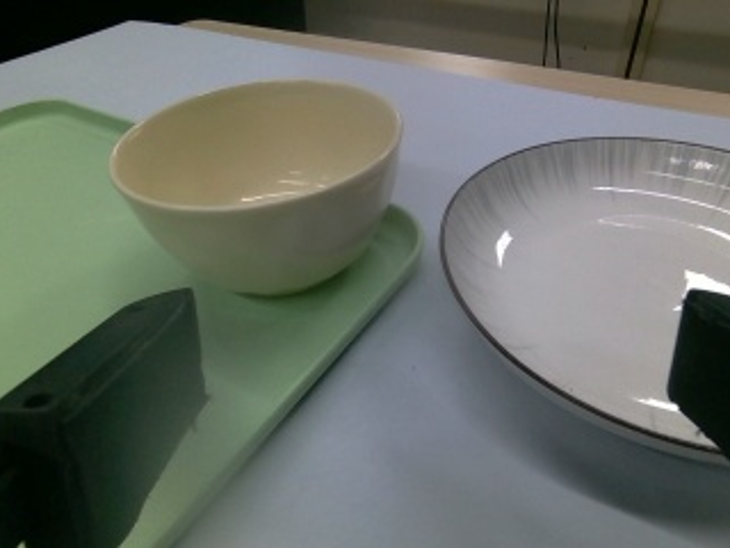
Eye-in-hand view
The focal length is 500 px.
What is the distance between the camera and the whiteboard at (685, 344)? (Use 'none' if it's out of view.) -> none
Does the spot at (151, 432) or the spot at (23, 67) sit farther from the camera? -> The spot at (23, 67).
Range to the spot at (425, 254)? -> About 243 millimeters.
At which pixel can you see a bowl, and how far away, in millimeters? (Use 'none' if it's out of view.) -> (258, 181), 272 millimeters
